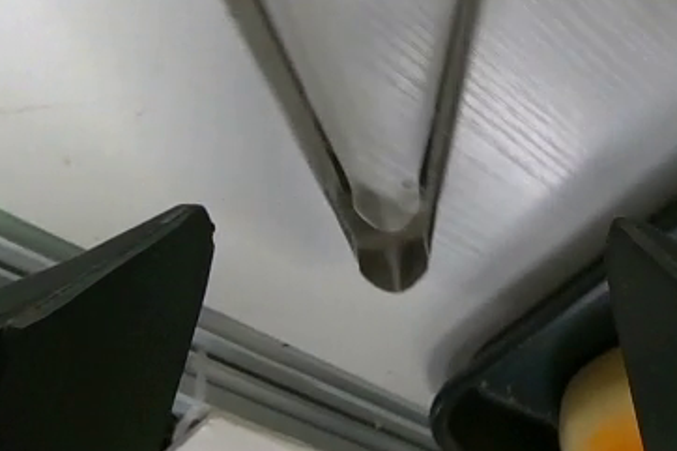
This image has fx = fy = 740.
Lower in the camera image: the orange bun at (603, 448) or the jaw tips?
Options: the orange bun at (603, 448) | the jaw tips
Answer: the orange bun at (603, 448)
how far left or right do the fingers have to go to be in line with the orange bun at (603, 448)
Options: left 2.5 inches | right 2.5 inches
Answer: right 2.5 inches
